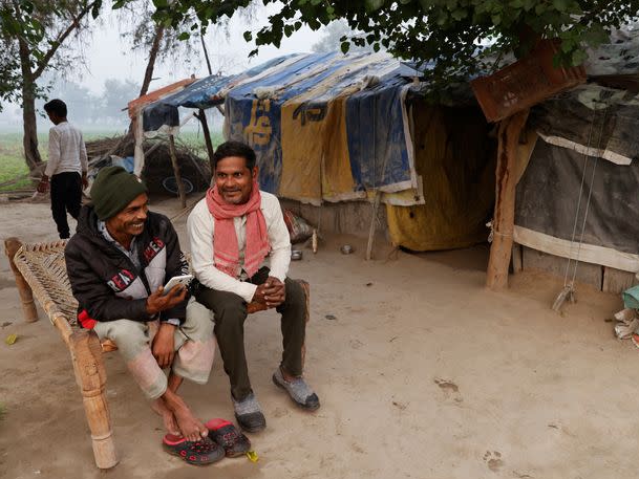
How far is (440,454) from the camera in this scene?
2756 millimetres

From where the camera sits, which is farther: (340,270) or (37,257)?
(340,270)

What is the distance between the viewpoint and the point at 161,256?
9.24 ft

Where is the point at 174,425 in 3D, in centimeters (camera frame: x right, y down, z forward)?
(-71, 91, 282)

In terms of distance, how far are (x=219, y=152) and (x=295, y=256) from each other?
12.2 ft

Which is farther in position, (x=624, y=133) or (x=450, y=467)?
(x=624, y=133)

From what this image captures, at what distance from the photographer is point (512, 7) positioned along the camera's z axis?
3.17 m

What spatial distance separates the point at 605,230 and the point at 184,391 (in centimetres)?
341

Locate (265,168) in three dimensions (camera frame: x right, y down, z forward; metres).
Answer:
(-0.76, -1.02, 8.09)

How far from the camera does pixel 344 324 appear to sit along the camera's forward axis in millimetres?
4487

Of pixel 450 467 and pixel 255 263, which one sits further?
pixel 255 263

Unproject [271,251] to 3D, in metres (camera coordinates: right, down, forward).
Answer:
(-0.28, 0.07, 3.29)

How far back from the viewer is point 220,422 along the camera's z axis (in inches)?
112

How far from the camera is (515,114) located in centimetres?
458

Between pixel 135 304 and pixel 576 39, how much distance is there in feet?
8.94

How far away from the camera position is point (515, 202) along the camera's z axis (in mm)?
5081

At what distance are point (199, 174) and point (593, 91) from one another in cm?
840

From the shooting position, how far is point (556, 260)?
4869 mm

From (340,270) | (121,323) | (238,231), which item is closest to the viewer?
(121,323)

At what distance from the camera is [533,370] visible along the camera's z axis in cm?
363

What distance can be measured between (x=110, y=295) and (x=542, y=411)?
2355 mm

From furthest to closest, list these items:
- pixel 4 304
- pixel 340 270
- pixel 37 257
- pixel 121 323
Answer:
pixel 340 270, pixel 4 304, pixel 37 257, pixel 121 323

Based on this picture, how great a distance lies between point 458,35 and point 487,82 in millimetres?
748
